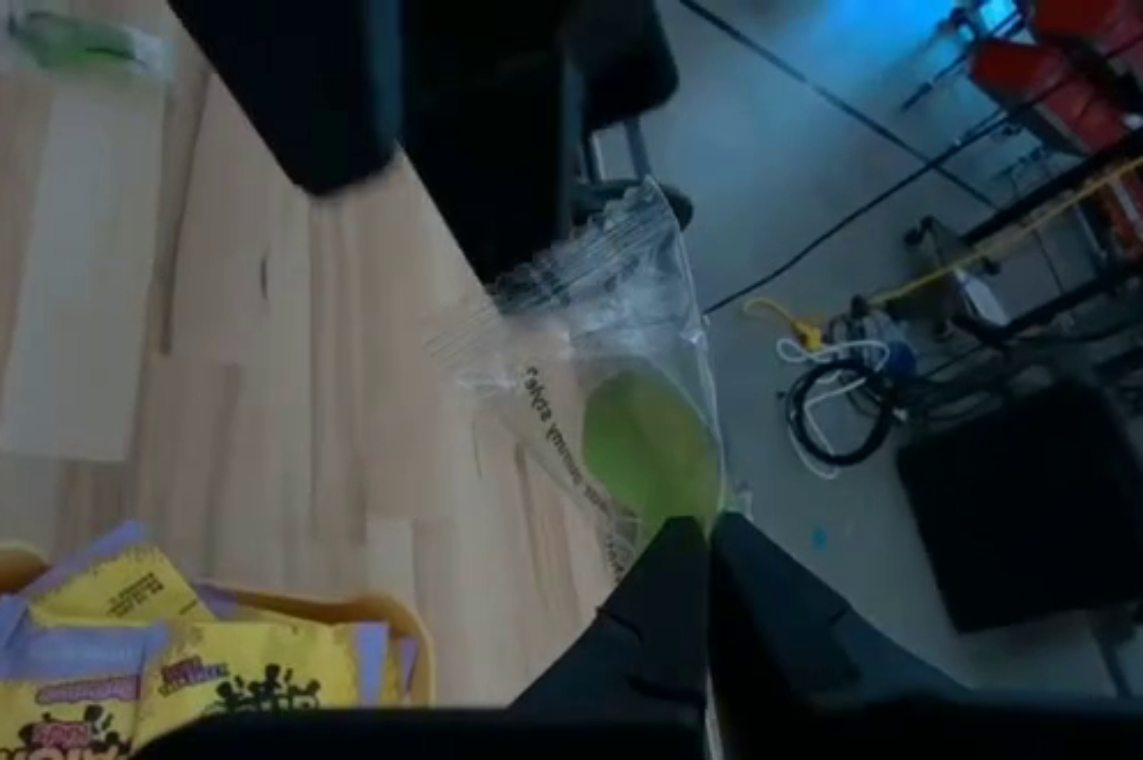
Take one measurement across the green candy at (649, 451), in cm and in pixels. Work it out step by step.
True size: about 2.0 cm
Opposite edges: (589, 468), (709, 435)
Apparent size = sqrt((709 - 589)^2 + (468 - 435)^2) = 124 px
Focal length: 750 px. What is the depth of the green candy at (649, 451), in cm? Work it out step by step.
Distance = focal length * true size / apparent size = 750 * 2.0 / 124 = 12.1 cm
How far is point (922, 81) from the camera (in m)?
4.267
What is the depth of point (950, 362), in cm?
285.5
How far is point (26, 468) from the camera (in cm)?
27.1
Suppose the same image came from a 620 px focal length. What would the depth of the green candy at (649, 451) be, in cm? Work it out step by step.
Distance = focal length * true size / apparent size = 620 * 2.0 / 124 = 10.0 cm
